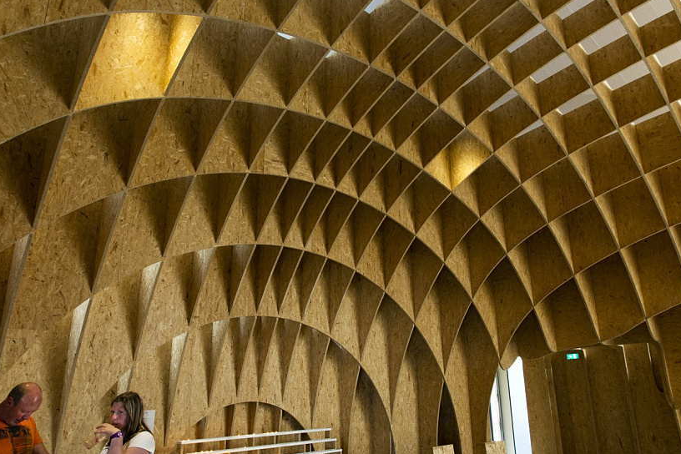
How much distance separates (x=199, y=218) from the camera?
11659 mm

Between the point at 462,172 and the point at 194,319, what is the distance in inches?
326

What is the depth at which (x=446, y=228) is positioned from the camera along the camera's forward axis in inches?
660

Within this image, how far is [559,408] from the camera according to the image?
21640 millimetres

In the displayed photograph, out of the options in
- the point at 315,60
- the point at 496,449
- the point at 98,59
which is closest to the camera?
the point at 98,59

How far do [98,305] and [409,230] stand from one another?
858 centimetres

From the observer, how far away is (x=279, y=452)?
15105 mm

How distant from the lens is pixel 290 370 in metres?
15.5

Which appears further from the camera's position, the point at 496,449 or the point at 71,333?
the point at 496,449

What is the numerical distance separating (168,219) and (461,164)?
326 inches

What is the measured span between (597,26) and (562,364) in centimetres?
1483

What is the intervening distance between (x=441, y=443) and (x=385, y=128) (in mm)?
12666

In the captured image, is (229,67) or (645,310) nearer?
(229,67)

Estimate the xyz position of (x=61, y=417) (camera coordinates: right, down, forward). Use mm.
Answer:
(-5616, 3833, 10308)

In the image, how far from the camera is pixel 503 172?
15.6 m

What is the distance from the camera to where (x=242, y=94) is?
9.78 m

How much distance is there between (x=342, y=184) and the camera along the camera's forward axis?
13.5 m

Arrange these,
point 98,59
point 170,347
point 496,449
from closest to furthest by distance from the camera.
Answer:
point 98,59, point 170,347, point 496,449

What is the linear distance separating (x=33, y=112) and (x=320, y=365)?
1109 centimetres

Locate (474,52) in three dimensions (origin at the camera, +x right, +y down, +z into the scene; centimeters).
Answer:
(279, -365, 1136)

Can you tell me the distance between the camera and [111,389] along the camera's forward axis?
1181cm

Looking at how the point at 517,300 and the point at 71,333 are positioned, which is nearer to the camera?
the point at 71,333

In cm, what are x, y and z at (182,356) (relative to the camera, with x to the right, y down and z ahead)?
(-393, 322, 1288)
